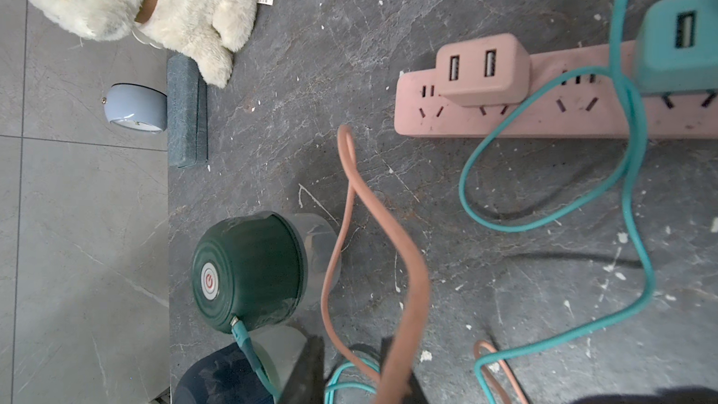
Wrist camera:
Operator: Sweeping your gaze up the frame from its lower edge, which would you notice first, the teal adapter at column 715, row 39 or the pink power strip at column 712, row 121?
Robot: the pink power strip
Operator: Which side edge of the image is the teal adapter at column 715, row 39 not close to, left or right?
Robot: left
